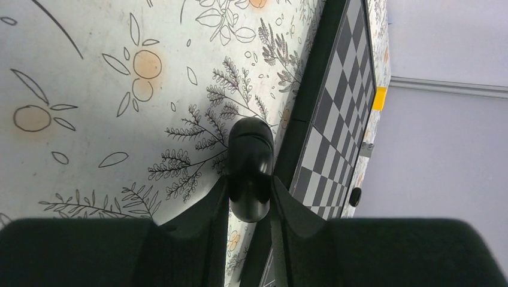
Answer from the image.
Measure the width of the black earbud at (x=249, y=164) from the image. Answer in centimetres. 2.3 cm.
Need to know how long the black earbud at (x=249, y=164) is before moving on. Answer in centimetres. 5.7 cm.
